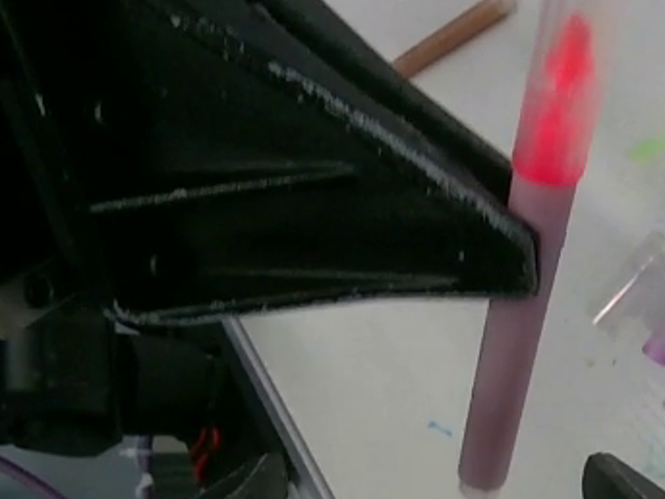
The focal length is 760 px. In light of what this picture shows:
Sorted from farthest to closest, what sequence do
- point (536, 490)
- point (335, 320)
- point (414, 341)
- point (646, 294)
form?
1. point (335, 320)
2. point (414, 341)
3. point (536, 490)
4. point (646, 294)

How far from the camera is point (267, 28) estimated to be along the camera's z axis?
13.1cm

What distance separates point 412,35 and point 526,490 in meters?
0.249

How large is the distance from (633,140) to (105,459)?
1.550ft

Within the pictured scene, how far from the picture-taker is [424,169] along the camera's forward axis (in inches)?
4.98

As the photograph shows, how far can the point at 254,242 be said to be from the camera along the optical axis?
14.7 cm

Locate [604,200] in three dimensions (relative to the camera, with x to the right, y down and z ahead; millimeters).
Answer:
(114, -21, 311)

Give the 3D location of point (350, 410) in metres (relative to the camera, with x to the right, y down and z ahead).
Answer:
(0.010, 0.088, 0.411)

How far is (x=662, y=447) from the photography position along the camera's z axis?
27.1 cm

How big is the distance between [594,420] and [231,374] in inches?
10.07

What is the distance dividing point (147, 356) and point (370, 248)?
34.3 centimetres

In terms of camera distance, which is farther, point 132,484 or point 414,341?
point 132,484

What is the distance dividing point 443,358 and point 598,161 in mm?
119

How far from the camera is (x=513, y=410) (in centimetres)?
14.4

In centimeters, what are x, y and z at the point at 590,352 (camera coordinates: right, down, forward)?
(10.7, 4.3, 30.3)

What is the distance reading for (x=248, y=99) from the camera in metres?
0.132

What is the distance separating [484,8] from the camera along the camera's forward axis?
0.374 metres

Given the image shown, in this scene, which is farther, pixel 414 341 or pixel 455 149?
pixel 414 341

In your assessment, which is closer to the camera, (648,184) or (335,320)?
(648,184)

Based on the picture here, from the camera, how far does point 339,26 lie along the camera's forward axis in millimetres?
144

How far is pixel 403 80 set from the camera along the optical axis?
141 millimetres

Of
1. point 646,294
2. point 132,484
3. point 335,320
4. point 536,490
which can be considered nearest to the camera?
point 646,294

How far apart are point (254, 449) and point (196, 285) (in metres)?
0.324
